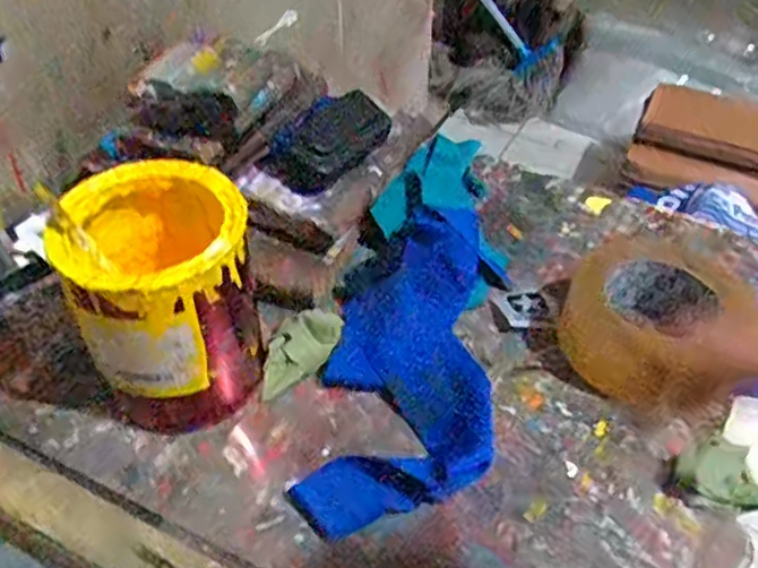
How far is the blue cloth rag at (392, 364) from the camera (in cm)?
52.0
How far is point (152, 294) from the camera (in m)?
0.417
